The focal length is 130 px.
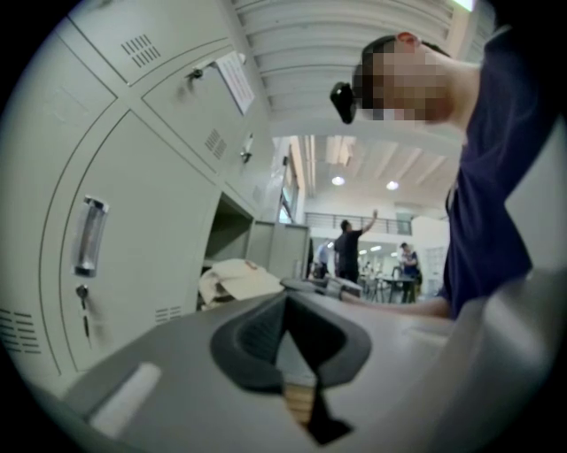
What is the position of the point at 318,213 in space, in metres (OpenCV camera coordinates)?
(1.514, -0.575, 5.999)

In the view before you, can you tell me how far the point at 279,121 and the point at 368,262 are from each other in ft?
18.825

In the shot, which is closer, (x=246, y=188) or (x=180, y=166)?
(x=180, y=166)

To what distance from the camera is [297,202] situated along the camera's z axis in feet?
18.824

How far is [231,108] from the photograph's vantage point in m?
0.329

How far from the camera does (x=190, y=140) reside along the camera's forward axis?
0.758 ft

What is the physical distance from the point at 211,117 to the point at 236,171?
0.599 ft

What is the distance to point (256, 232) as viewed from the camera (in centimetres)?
58.5

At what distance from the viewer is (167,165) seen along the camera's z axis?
0.195 meters

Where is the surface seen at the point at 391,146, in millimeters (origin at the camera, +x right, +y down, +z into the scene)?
(3574, -2709, 3425)

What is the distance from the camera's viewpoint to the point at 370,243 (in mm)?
5244

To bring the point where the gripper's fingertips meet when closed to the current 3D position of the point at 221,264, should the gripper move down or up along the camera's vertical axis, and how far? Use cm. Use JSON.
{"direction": "down", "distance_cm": 4.7}

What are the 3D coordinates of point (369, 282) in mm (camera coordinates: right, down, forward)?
(2320, 1559, 3164)

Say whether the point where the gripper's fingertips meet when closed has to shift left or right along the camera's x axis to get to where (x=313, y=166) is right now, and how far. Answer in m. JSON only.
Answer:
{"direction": "right", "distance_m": 1.047}

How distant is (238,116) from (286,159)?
2.293 meters

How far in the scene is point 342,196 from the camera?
582.2 centimetres

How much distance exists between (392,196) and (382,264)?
122.10 inches

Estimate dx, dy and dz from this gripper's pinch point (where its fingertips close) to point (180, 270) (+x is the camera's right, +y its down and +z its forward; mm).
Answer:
(-238, 43, 131)

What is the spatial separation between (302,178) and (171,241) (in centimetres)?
548.6

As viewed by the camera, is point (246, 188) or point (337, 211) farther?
point (337, 211)

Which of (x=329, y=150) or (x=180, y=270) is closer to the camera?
(x=180, y=270)

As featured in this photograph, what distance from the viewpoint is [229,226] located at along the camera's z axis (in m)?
0.661

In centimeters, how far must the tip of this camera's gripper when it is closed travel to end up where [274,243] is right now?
44.5

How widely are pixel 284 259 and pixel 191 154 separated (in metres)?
0.473

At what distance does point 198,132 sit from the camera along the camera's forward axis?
0.805 ft

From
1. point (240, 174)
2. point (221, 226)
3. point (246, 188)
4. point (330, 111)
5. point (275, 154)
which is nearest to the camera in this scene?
point (240, 174)

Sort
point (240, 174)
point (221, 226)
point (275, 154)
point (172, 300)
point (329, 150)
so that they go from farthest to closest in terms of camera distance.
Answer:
point (329, 150) > point (275, 154) > point (221, 226) > point (240, 174) > point (172, 300)
